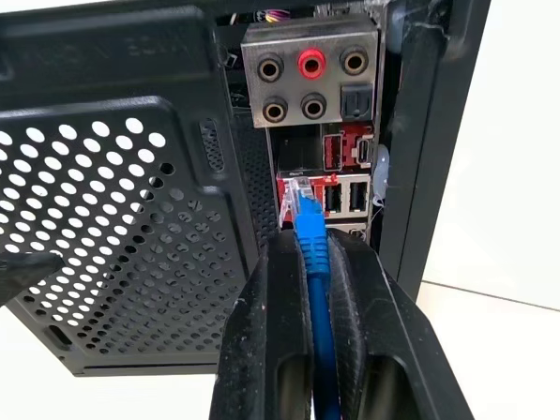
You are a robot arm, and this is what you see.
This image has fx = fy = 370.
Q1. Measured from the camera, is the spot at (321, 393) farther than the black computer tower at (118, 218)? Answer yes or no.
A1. No

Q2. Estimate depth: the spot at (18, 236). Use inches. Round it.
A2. 6 inches

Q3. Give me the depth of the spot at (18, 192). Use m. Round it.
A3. 0.13 meters

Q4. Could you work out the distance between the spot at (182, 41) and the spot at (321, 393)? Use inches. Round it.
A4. 4 inches

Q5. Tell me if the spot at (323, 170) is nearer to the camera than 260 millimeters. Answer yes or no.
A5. Yes

